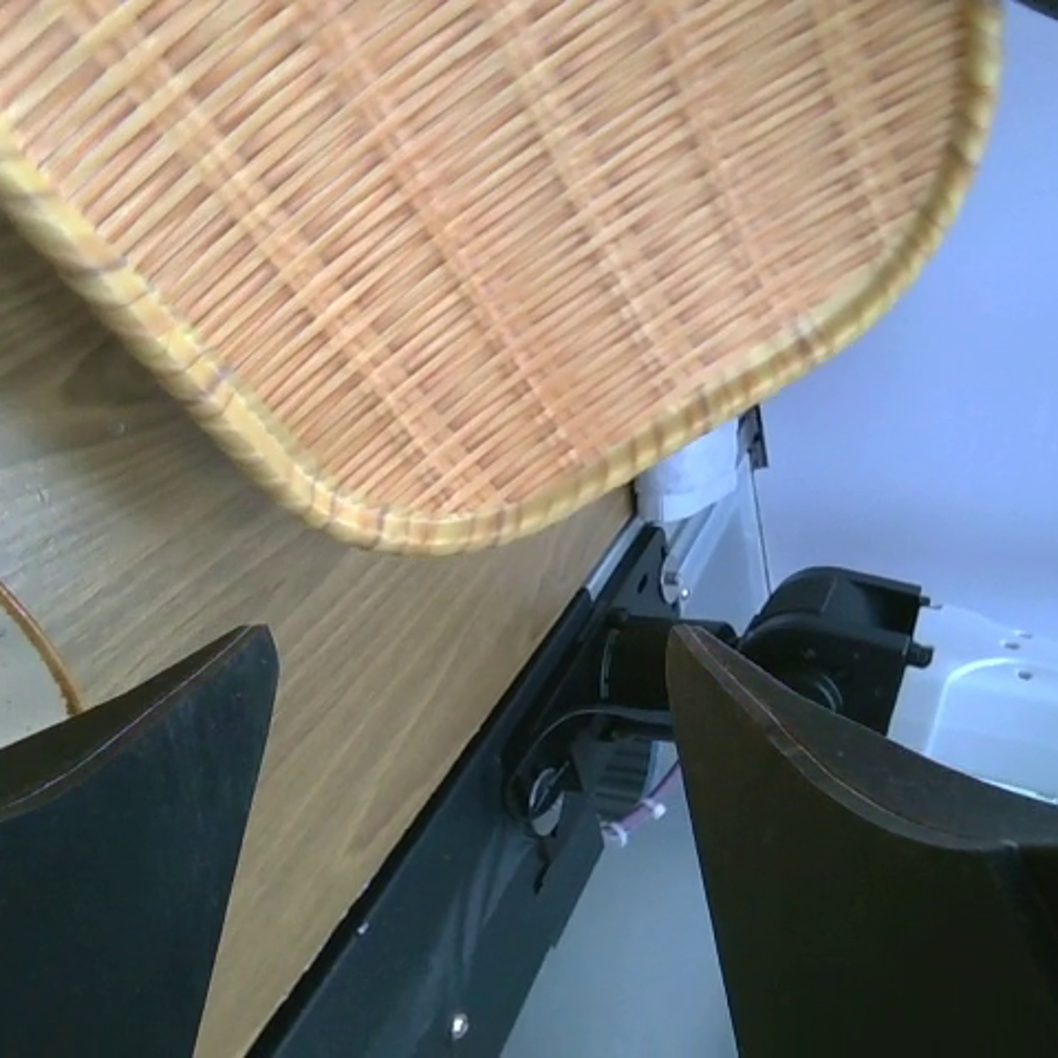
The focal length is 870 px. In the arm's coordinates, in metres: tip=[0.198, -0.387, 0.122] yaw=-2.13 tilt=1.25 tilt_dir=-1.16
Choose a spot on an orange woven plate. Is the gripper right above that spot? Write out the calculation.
Orange woven plate: pixel (457, 258)
Spot straight below the gripper: (86, 626)
Gap right in the image ≈ 0.035 m
Gap up in the image ≈ 0.083 m
Image right, in the arm's axes = (cos(yaw), sin(yaw)) = (cos(-2.13), sin(-2.13)) = (-0.531, -0.848)
Image up, in the arm's axes = (-sin(yaw), cos(yaw)) = (0.848, -0.531)
Move = gap right · image right + gap up · image up = 0.035 · (-0.531, -0.848) + 0.083 · (0.848, -0.531) = (0.052, -0.074) m
Goal = tip + move = (0.198, -0.387) + (0.052, -0.074) = (0.250, -0.461) m
Length of the move = √(0.052² + (-0.074)²) = 0.090 m
Lined up (within 0.02 m)? 0.090 ≥ 0.02, so no
